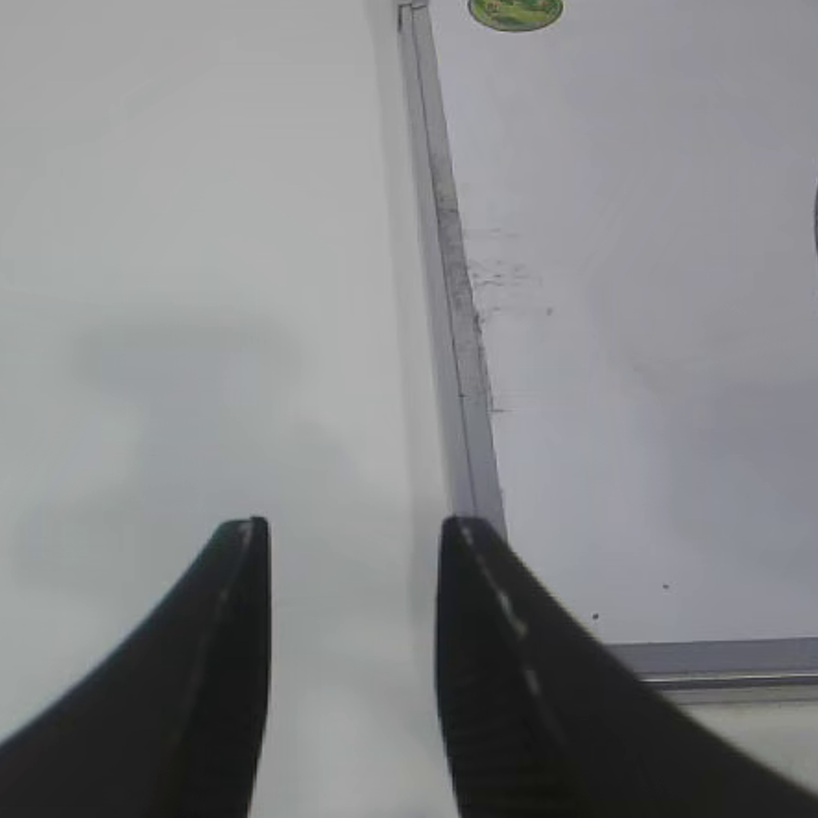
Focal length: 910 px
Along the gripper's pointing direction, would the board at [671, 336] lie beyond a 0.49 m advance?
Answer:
No
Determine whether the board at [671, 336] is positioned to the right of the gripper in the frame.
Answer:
Yes
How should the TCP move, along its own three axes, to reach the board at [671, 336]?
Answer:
Right 0.137 m, down 0.060 m, forward 0.263 m
